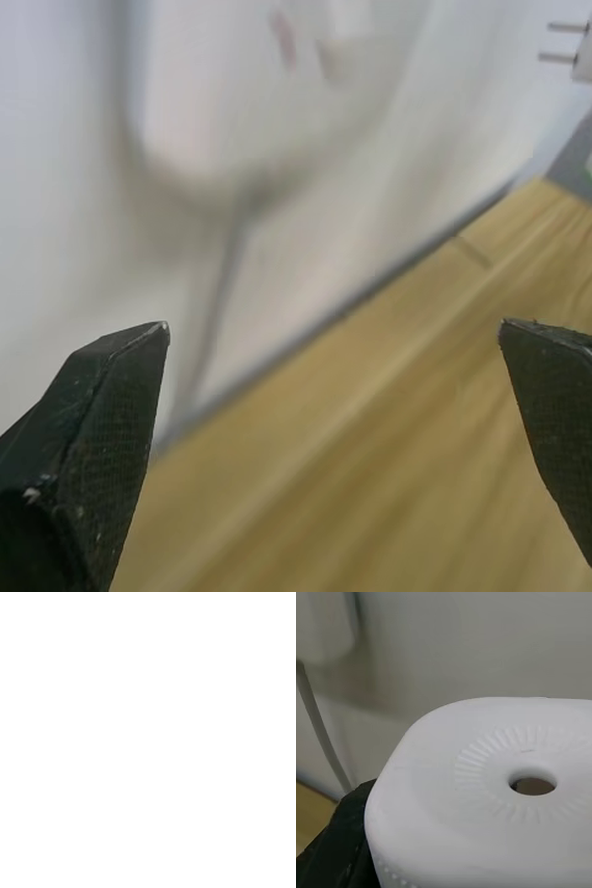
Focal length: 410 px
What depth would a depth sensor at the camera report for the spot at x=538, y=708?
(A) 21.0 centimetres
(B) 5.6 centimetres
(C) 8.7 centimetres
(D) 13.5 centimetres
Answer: C
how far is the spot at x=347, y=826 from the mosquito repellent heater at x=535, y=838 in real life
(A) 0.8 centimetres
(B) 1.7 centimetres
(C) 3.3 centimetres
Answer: C
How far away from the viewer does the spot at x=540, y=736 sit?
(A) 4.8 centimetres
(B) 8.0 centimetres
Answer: B
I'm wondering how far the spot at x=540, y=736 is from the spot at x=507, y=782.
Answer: 1.5 centimetres
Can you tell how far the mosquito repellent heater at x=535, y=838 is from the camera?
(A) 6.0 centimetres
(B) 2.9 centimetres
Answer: A
